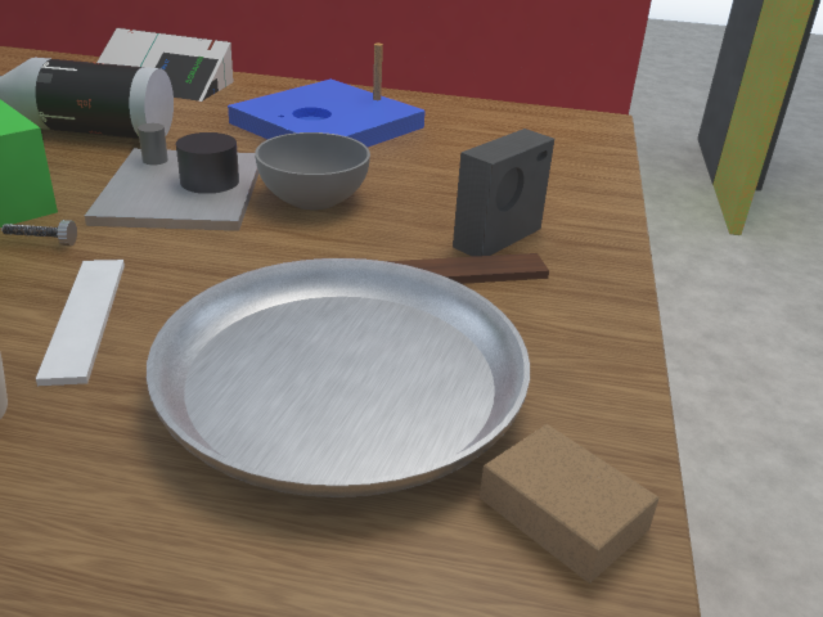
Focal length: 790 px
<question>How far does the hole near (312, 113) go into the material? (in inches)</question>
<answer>0.4</answer>
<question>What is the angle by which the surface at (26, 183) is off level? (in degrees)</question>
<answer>90</answer>
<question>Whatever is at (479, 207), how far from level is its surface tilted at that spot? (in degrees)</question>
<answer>90</answer>
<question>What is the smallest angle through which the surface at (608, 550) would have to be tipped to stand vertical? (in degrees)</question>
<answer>1</answer>
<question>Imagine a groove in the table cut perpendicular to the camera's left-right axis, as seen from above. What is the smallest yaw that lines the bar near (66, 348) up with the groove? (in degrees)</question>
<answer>10</answer>
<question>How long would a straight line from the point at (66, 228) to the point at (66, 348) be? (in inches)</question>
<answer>5.6</answer>
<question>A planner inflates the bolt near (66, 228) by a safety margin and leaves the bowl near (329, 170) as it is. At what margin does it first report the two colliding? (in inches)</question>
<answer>5.8</answer>
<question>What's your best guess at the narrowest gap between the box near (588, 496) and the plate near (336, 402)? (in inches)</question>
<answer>0.3</answer>
